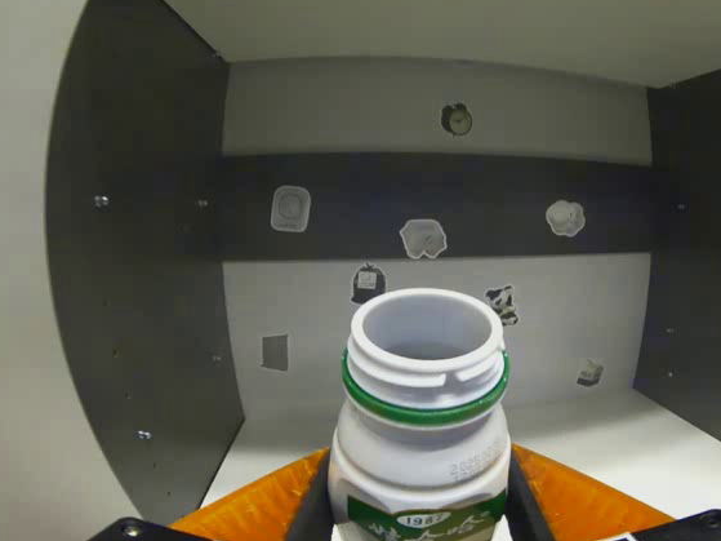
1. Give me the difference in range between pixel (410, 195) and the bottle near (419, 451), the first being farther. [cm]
Roughly 31.2 centimeters.
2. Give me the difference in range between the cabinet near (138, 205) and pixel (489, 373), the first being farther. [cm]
Roughly 15.0 centimeters.
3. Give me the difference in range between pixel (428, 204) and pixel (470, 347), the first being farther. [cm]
Roughly 30.1 centimeters.
